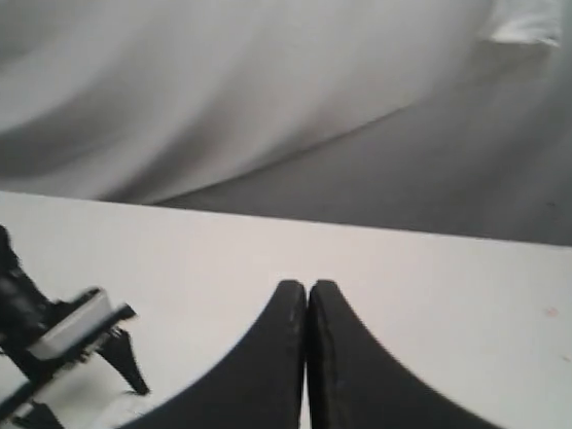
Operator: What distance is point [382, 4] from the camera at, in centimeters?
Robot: 82.6 centimeters
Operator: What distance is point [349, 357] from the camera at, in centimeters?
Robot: 8.1 centimeters
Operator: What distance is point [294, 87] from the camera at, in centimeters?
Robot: 96.5 centimeters
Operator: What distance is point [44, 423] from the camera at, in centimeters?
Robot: 48.1 centimeters
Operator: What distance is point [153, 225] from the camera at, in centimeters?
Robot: 87.3 centimeters
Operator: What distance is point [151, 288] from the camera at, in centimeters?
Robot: 73.3 centimeters
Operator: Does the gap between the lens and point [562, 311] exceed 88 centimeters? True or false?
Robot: false
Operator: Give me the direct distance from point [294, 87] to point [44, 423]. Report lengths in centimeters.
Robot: 69.2 centimeters
